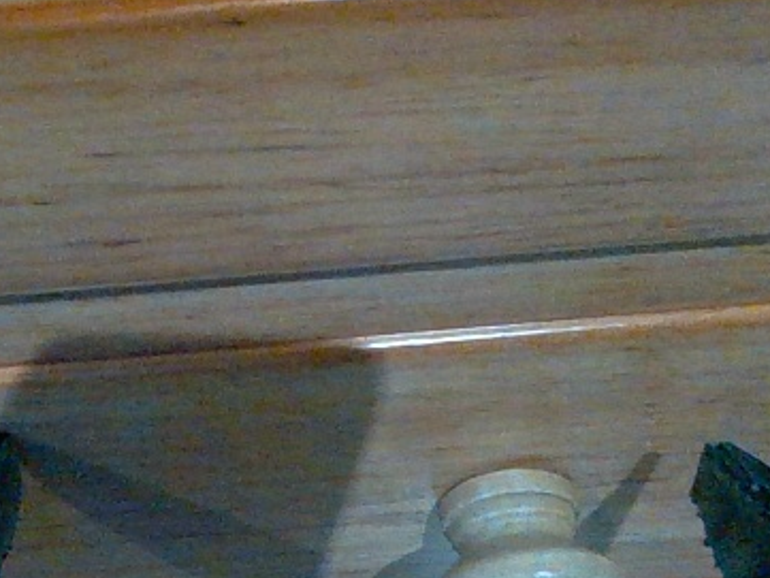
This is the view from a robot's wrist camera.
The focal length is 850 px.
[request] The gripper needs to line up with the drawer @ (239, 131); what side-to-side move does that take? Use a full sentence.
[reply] Laterally, the drawer @ (239, 131) lies away from the gripper tips by 1.2 centimetres left.
